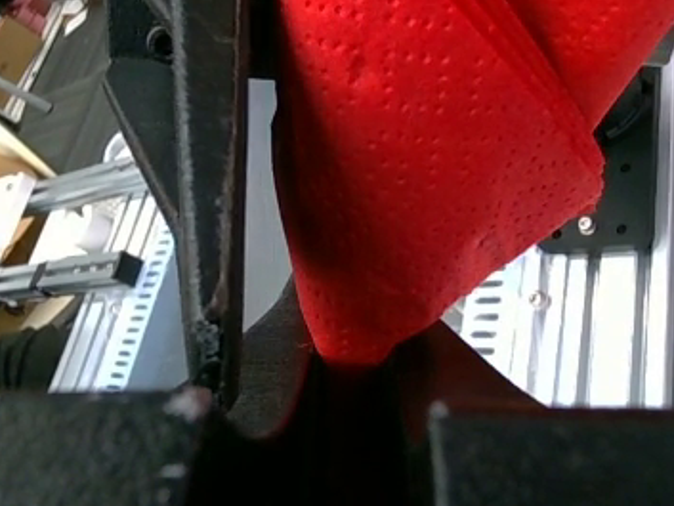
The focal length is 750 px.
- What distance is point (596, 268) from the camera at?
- 43.4 centimeters.
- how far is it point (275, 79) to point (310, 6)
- 1.2 centimeters.
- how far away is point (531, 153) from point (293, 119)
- 2.6 centimeters.
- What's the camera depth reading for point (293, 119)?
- 8.0 centimeters.
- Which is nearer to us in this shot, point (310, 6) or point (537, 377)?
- Point (310, 6).
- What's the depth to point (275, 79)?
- 8.0 centimeters.
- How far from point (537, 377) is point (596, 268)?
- 7.2 centimeters.
